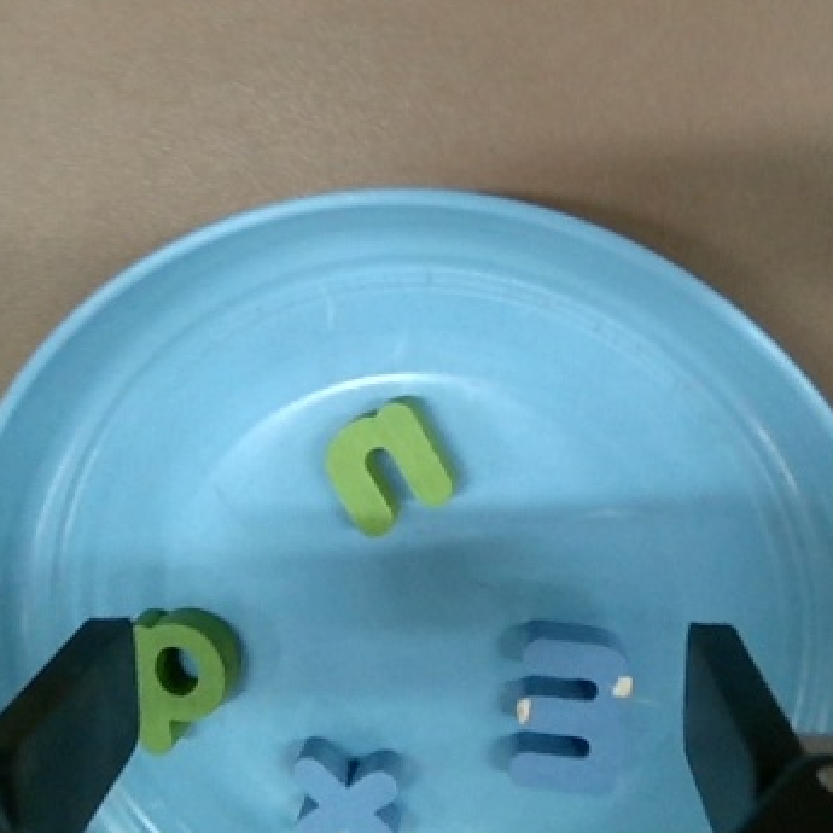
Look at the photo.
The forward offset of the blue plate near (657, 479) from the gripper's fingertips along the gripper's axis is 4 cm.
Relative to the jaws, the side-to-side position of the blue plate near (657, 479) is 5 cm to the right.
Aiming the end effector at the blue plate near (657, 479) requires, in the camera image, a move up.
